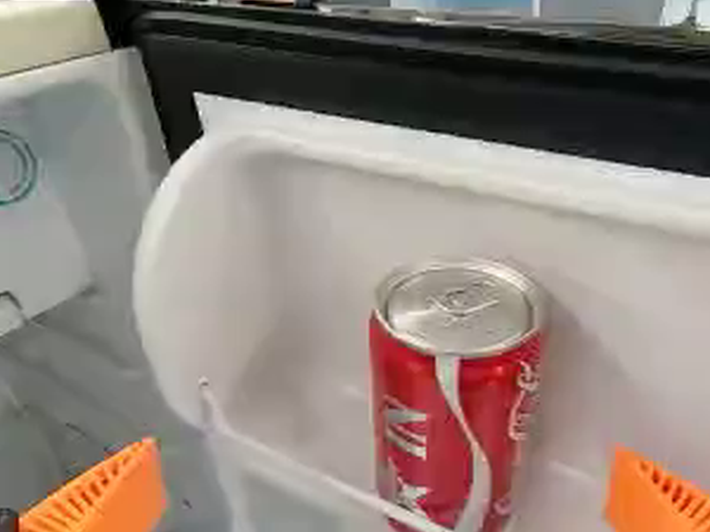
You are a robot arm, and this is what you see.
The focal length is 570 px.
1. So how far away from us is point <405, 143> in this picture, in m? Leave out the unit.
0.202
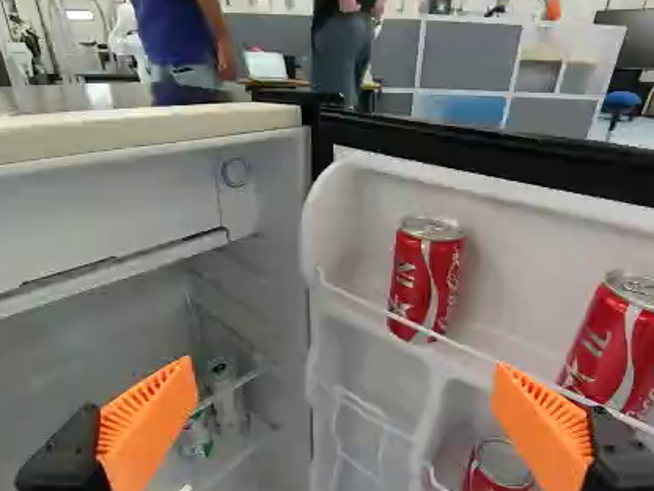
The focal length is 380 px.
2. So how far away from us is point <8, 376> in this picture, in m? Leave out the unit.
0.590
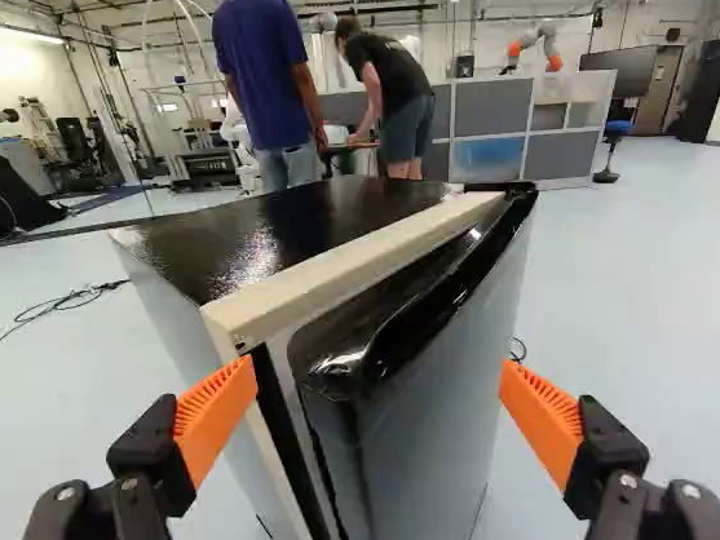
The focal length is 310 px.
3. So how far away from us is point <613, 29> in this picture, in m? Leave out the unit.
6.547
